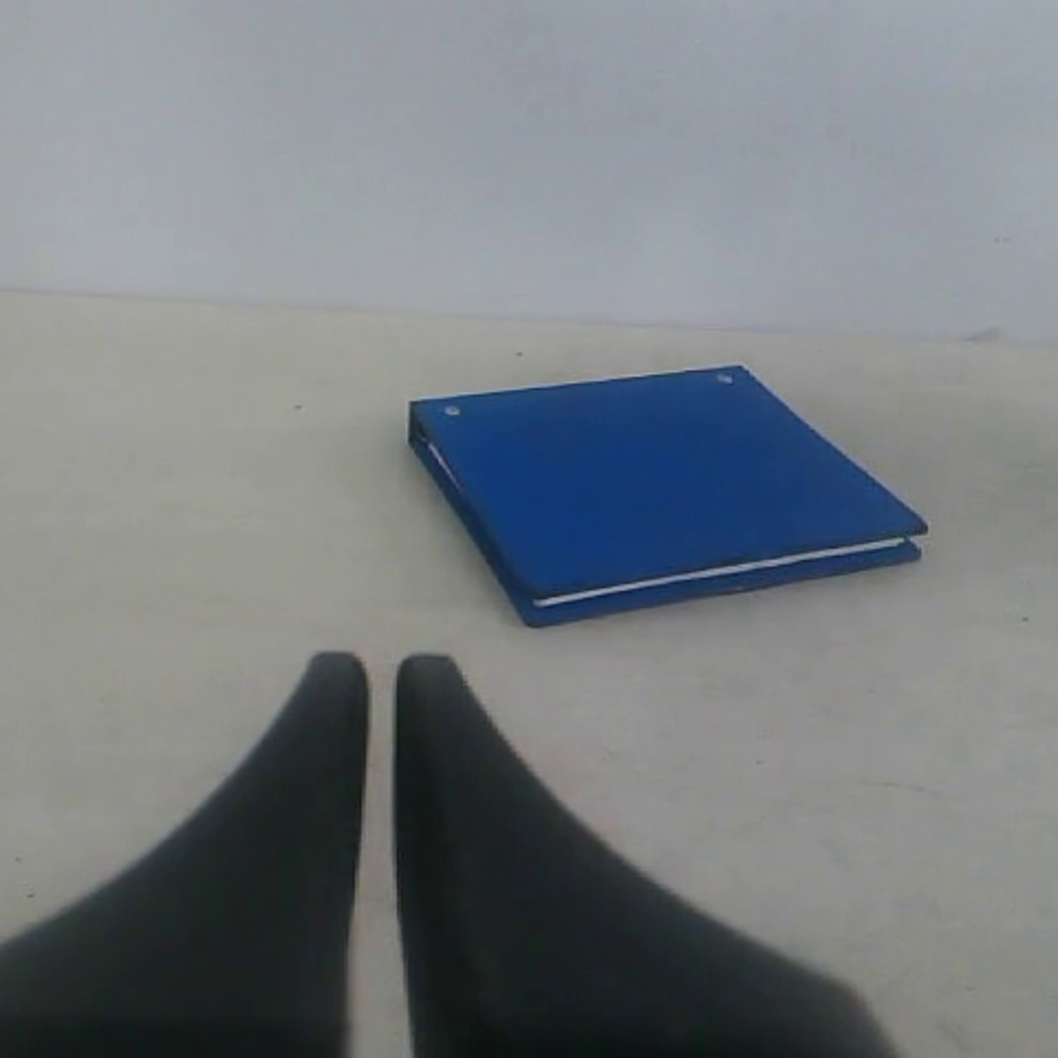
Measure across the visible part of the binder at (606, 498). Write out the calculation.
True span ~ 19.2 cm
Opposite edges: (456, 514), (866, 471)
Span in pixels = sqrt((866 - 456)**2 + (514 - 471)**2) = 412 px
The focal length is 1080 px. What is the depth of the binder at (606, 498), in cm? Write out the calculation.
Distance = focal length * true span / span in pixels = 1080 * 19.2 / 412 = 50.3 cm
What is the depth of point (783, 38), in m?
0.591
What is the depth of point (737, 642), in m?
0.425
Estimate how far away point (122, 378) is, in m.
0.600
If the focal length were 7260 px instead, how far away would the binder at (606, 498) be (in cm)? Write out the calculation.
Distance = focal length * true span / span in pixels = 7260 * 19.2 / 412 = 338.3 cm
